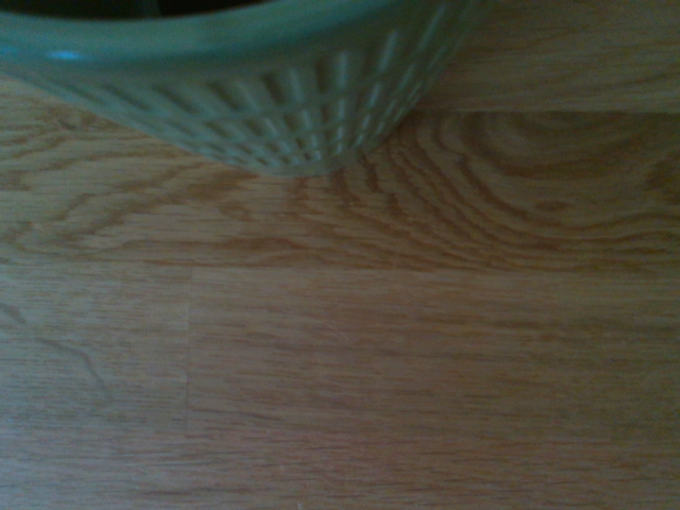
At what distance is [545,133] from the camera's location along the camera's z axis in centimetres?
19.6

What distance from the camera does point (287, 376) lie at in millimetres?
194

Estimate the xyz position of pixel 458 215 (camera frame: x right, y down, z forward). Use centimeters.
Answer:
(3.6, -1.0, 19.5)

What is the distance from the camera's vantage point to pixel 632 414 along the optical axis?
0.192m

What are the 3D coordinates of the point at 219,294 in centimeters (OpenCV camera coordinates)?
(-3.7, 1.4, 19.6)

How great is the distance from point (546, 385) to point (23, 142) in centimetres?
17.4

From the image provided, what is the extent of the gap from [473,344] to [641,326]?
0.163ft

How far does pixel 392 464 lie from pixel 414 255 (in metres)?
0.063

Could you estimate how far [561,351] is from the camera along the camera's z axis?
193 mm

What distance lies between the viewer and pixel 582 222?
195 mm

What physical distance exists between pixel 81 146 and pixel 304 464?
118 millimetres

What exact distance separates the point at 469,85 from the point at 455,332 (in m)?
0.075

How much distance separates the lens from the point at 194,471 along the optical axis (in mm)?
193

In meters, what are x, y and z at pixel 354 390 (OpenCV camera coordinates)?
(0.004, 0.043, 0.194)

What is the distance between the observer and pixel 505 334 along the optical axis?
19.3cm

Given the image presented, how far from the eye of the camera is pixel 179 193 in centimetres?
19.8

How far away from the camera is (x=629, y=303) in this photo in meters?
0.193

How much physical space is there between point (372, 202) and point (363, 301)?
3.0 cm
